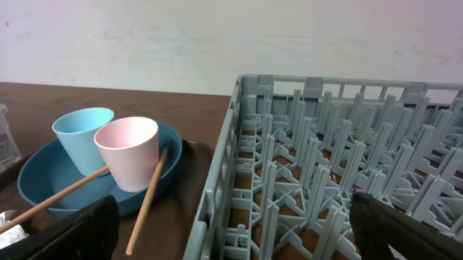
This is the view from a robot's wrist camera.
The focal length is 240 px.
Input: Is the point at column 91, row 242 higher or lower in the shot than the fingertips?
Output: lower
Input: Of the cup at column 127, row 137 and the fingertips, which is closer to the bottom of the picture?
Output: the fingertips
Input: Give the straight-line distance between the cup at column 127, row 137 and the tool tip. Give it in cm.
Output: 27.4
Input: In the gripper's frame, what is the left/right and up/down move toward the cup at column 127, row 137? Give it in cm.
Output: left by 14.4, down by 7.6
